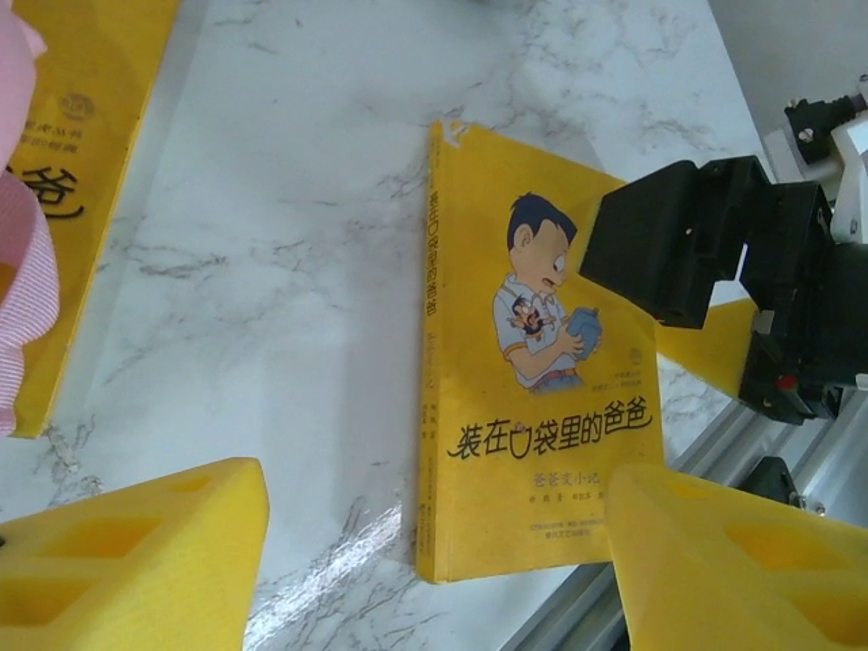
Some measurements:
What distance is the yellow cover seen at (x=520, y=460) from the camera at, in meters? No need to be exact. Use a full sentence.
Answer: The yellow cover seen at (x=520, y=460) has a depth from the camera of 0.25 meters.
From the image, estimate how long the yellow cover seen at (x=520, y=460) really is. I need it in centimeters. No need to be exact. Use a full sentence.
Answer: The object referred to as the yellow cover seen at (x=520, y=460) is roughly 21 centimeters long.
